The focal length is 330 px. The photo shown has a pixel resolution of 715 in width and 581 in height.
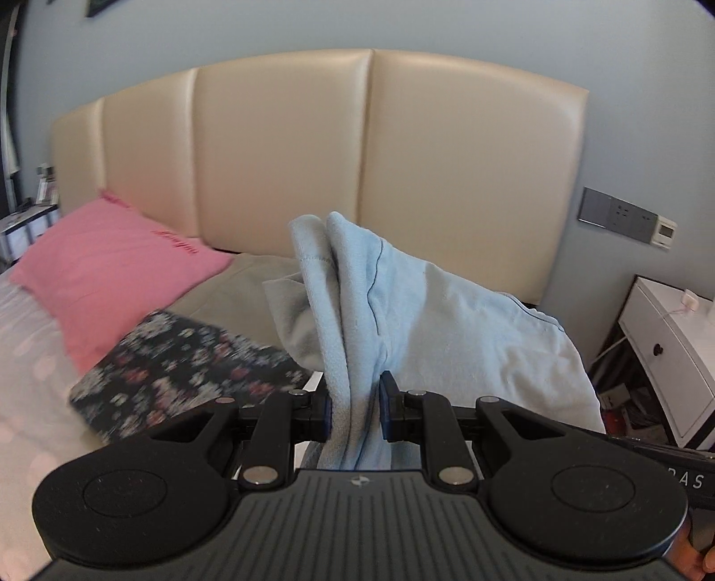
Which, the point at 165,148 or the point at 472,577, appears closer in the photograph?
the point at 472,577

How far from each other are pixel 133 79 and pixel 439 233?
3.766 ft

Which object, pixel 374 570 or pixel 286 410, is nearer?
pixel 374 570

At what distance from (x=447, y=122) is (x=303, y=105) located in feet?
1.044

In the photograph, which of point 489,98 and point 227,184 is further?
point 227,184

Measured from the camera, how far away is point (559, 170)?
596 millimetres

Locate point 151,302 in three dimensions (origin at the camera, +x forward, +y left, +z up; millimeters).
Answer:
(522, 377, -4)

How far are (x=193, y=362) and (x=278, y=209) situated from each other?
0.514m

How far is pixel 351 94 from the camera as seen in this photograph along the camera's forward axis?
0.627m

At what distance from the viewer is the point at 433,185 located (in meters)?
0.690

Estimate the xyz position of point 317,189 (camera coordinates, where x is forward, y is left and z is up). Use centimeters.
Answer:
(74.8, 10.0, 25.8)

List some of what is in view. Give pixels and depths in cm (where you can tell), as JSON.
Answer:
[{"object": "pink pillow", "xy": [112, 268], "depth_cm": 55.4}, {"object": "dark floral garment", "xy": [179, 371], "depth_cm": 35.7}, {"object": "light blue garment", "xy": [447, 322]}, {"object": "white nightstand", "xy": [670, 358]}, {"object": "cream padded headboard", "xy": [358, 157], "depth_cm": 69.8}, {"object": "grey cloth", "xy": [250, 291], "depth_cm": 54.1}]

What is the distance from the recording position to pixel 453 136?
62.8 cm

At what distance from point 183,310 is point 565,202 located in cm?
79.1

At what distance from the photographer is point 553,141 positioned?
0.569 meters

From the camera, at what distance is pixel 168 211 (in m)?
0.862

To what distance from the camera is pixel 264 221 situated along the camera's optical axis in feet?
2.677

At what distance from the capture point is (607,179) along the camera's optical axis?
593mm
